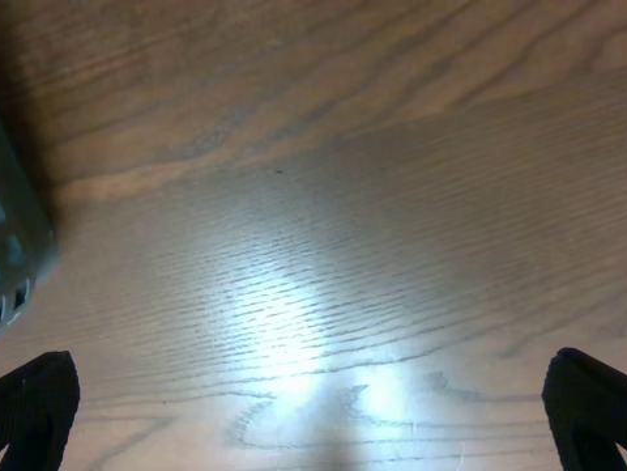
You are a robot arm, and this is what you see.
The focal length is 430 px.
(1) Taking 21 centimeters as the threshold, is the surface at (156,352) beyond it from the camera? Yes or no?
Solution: yes
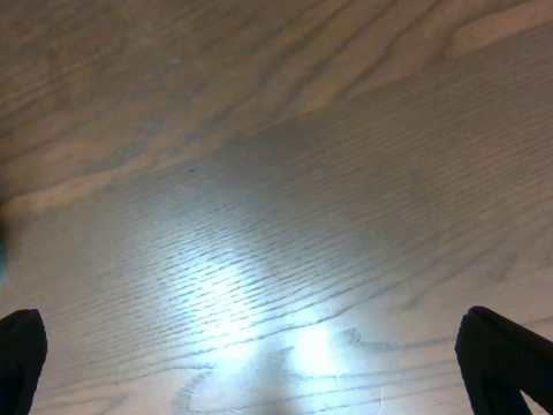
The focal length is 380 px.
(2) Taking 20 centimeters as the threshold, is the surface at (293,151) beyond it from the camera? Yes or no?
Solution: yes
